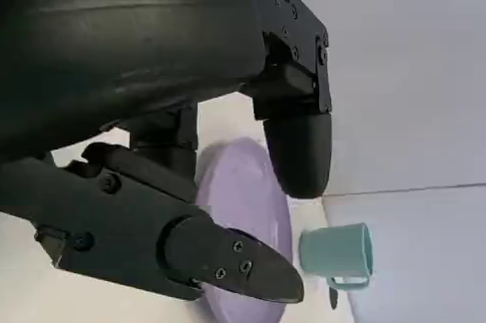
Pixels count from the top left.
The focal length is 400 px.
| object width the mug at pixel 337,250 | 12 cm |
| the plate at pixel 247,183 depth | 45 cm |
